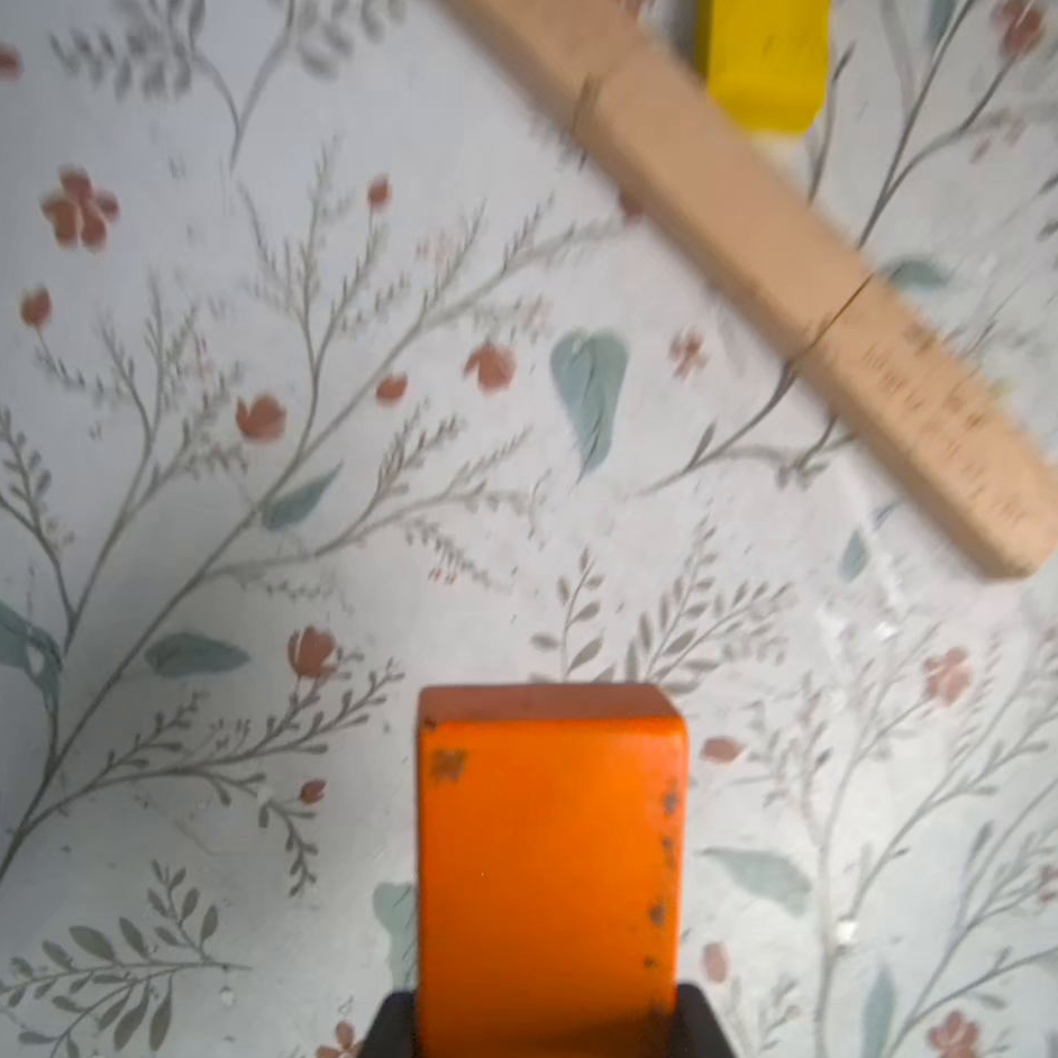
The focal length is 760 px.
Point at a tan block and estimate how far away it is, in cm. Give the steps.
Pixel: (891, 380)
Endpoints: (837, 320), (1053, 550)
Apparent size = √((1053 - 837)² + (550 - 320)²) = 316 px
True size ≈ 7.3 cm
Distance from the camera = focal length × true size / apparent size = 760 × 7.3 / 316 = 17.6 cm
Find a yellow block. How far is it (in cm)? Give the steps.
Pixel: (778, 56)
Endpoints: (698, 25), (827, 31)
Apparent size = √((827 - 698)² + (31 - 25)²) = 129 px
True size ≈ 3.1 cm
Distance from the camera = focal length × true size / apparent size = 760 × 3.1 / 129 = 18.3 cm
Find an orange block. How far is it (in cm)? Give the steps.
Pixel: (547, 767)
Endpoints: (419, 980), (674, 980)
Apparent size = 674 - 419 = 255 px
True size ≈ 2.4 cm
Distance from the camera = focal length × true size / apparent size = 760 × 2.4 / 255 = 7.2 cm
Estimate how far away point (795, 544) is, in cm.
18.9
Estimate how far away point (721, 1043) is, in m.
0.081
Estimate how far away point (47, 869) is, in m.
0.170
